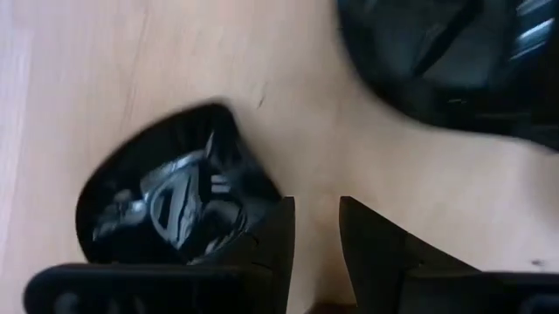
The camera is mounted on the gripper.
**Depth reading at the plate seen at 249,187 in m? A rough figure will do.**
Around 0.12 metres.

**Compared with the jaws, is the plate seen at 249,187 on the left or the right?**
For the plate seen at 249,187, it's left.

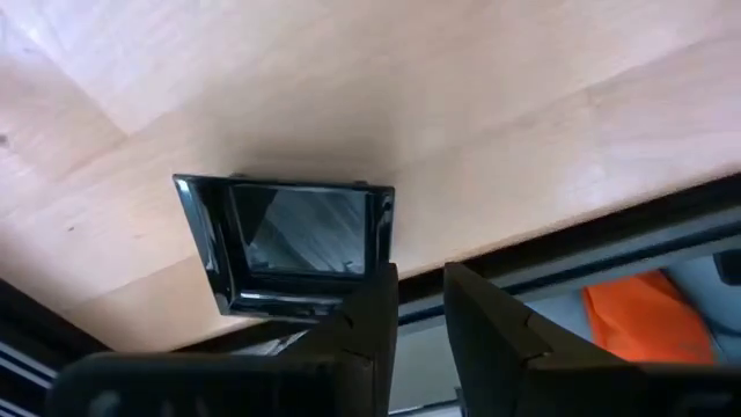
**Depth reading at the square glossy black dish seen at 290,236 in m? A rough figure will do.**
Around 0.13 metres.

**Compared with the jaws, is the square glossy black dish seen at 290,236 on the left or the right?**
For the square glossy black dish seen at 290,236, it's left.

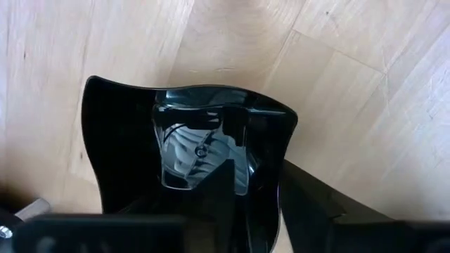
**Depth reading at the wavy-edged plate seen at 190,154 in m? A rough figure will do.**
Around 0.11 metres.

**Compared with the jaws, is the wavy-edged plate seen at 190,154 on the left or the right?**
For the wavy-edged plate seen at 190,154, it's left.

